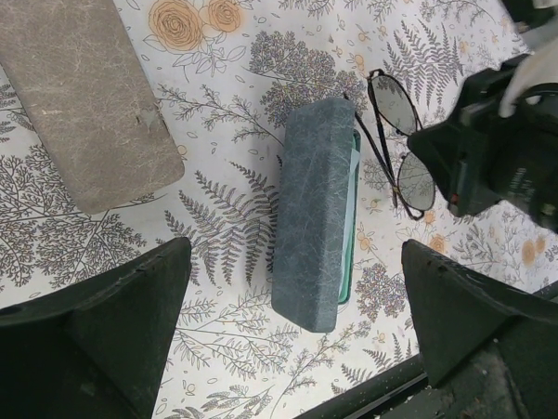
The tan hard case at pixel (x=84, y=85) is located 6.2 in from the end effector's fingertips.
